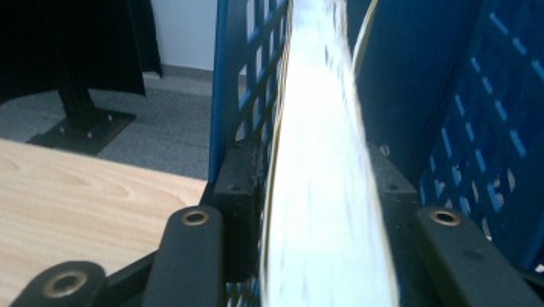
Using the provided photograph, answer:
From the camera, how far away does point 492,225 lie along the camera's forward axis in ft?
0.270

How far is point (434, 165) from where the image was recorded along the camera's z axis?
16.7 centimetres

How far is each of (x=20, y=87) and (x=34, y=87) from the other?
51 mm

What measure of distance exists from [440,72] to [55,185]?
384 mm

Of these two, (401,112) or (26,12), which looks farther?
(26,12)

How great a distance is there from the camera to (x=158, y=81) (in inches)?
74.88

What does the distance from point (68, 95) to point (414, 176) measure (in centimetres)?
153.0

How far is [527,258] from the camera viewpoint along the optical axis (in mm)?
67

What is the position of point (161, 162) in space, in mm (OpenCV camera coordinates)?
(-457, 37, 1371)

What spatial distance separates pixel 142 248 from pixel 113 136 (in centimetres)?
133.3

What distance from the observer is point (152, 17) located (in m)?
1.691

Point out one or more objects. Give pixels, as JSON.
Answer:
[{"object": "book", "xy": [321, 100]}]

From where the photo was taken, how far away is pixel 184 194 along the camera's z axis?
353mm

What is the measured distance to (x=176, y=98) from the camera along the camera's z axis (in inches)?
69.57

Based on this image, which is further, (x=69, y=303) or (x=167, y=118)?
(x=167, y=118)

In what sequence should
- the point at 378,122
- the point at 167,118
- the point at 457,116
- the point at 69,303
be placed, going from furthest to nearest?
the point at 167,118
the point at 378,122
the point at 457,116
the point at 69,303

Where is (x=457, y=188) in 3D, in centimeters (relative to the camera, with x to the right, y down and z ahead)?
(6.5, 1.2, 11.6)

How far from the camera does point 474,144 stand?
0.105 meters
